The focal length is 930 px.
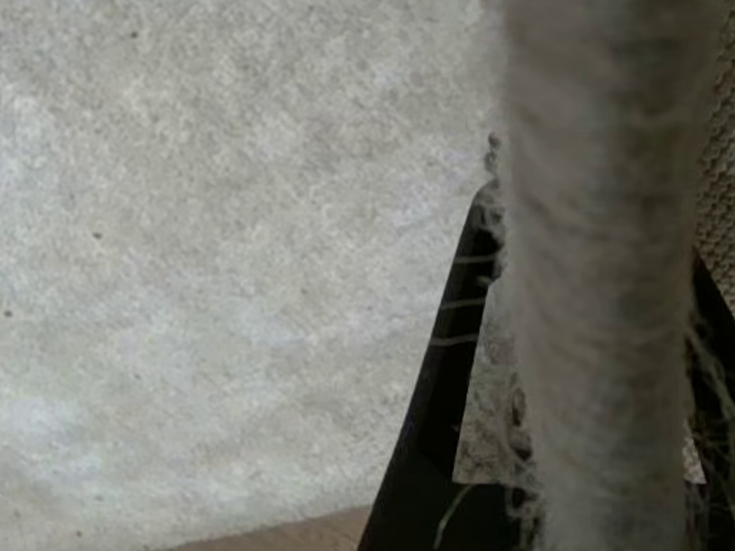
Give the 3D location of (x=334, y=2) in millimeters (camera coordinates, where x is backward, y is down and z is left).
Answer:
(-277, -82, 9)

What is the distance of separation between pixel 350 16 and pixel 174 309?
0.188 m

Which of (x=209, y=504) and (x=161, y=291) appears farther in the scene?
(x=209, y=504)

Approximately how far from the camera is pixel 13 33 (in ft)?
1.044

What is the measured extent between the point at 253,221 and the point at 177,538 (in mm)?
336

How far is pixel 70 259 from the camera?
411mm

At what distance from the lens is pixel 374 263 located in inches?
14.40

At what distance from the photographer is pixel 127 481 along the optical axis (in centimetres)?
57.5

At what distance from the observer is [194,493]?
56.7 centimetres

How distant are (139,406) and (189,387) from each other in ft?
0.139

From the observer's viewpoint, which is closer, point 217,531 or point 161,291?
point 161,291

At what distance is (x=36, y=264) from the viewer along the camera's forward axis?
0.419 metres

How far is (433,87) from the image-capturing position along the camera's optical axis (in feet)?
0.961

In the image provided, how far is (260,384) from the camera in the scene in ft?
1.495

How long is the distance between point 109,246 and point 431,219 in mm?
142

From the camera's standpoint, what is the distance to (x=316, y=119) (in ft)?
1.030

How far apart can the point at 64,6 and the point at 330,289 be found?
0.146 metres

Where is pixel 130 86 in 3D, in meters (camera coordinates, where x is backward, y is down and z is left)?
(-0.324, -0.065, 0.079)

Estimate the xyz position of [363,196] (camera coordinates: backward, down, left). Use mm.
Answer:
(-337, -29, 0)

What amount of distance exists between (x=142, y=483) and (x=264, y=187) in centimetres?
28.8
